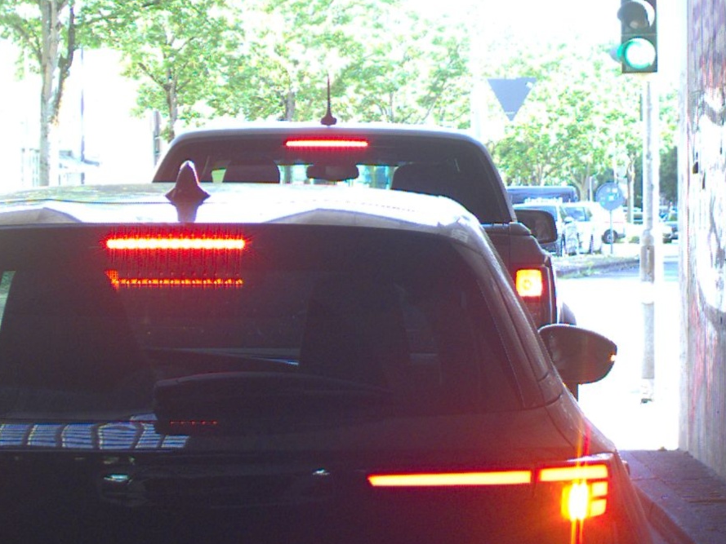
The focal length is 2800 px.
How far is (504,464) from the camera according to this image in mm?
4658

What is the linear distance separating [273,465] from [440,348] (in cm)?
45

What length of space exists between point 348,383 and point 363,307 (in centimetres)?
14

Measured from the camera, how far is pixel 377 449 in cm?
461

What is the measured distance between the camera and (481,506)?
4.70 metres

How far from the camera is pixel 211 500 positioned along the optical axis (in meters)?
4.65

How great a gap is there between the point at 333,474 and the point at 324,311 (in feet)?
1.52

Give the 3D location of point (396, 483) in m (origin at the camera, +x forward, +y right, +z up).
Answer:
(4.84, 0.06, -0.36)

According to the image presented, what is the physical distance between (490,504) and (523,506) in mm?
57

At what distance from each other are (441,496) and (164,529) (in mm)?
459

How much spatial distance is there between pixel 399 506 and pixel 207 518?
322mm

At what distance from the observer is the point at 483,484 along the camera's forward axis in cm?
458

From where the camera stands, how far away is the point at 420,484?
4.61m

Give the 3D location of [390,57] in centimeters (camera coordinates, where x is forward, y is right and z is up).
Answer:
(7791, 78, 596)

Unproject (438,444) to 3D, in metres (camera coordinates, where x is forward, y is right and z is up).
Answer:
(4.69, 0.13, -0.29)

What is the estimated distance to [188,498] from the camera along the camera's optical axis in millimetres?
4551

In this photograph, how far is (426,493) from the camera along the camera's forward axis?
471cm

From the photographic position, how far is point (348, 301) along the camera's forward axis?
16.4ft
